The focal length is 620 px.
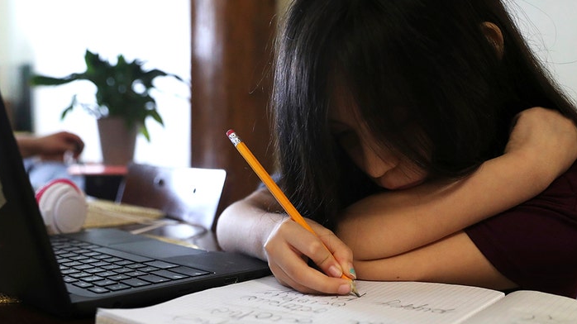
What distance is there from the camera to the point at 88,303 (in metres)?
0.45

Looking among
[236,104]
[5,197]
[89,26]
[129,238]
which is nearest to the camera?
[5,197]

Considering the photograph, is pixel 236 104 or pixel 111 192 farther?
pixel 111 192

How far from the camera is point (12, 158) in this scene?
395mm

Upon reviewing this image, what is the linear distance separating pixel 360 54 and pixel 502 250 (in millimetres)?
222

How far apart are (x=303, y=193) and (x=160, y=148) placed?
2.23 metres

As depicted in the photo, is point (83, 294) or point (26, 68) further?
point (26, 68)

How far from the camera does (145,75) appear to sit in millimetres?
2506

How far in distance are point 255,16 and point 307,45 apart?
4.80 ft

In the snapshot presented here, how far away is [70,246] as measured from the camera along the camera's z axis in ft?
2.42

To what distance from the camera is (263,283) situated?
1.85ft

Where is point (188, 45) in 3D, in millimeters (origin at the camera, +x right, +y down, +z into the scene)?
(-399, -465, 2472)

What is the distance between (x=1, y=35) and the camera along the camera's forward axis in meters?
4.65

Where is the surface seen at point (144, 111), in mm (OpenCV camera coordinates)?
(-588, -204, 2509)

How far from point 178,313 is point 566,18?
108cm

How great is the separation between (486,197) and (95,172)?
2.11m

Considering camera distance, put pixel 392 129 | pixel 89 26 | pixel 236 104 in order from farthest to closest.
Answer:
pixel 89 26 → pixel 236 104 → pixel 392 129

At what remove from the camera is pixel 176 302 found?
0.46m

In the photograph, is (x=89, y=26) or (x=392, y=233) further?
(x=89, y=26)

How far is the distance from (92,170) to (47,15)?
1.97 meters

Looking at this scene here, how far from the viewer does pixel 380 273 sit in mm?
587

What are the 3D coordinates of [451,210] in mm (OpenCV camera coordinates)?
(152, 45, 582)

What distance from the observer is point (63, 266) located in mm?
604
